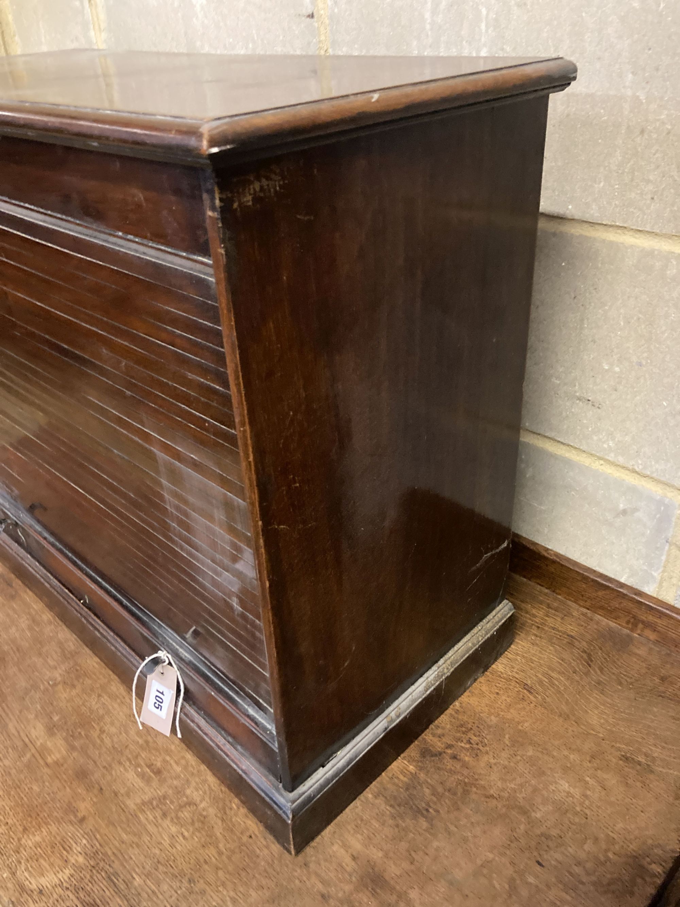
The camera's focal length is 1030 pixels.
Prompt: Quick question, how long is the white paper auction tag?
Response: approximately 4.4 centimeters

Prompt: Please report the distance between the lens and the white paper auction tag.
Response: approximately 69.0 centimeters

